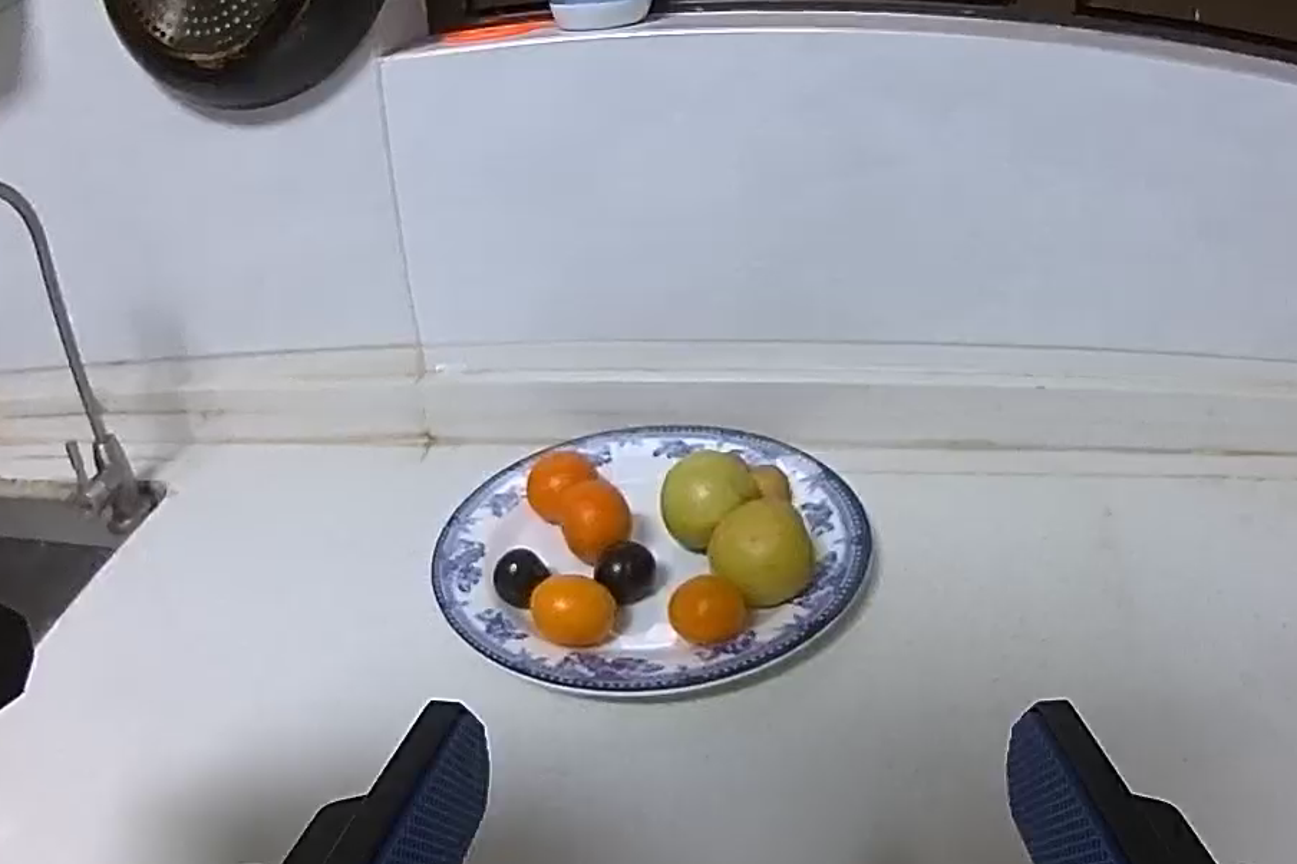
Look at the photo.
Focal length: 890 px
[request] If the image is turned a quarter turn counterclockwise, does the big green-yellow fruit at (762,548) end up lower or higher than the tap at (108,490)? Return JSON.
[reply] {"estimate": "higher"}
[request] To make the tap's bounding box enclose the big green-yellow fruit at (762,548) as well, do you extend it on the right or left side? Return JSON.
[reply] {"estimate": "right"}
